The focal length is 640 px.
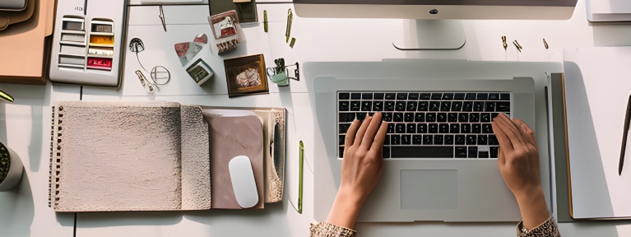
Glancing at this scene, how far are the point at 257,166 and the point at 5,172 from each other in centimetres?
42

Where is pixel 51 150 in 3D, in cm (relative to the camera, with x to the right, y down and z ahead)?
(-45, 6, 124)

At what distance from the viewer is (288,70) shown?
123cm

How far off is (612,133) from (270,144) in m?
0.62

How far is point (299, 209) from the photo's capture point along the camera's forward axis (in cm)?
117

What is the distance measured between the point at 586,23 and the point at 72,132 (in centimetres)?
96

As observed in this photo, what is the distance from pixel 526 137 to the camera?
1096 millimetres

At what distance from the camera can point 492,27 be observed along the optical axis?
1207 millimetres

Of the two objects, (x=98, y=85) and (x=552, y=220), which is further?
(x=98, y=85)

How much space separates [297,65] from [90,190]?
1.38ft

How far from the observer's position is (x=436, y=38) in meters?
1.22

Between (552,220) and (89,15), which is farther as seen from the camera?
(89,15)

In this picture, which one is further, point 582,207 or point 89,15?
point 89,15

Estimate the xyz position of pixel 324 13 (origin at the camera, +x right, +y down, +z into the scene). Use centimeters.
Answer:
(2, -19, 117)

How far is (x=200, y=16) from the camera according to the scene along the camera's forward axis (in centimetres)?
128

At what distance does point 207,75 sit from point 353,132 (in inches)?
11.6

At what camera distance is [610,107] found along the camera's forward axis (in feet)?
3.63

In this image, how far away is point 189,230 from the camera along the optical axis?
46.8 inches

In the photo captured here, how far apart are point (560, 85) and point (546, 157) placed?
14 cm

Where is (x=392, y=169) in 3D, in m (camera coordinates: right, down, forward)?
(0.14, 0.09, 1.13)

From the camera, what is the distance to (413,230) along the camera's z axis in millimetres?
1120
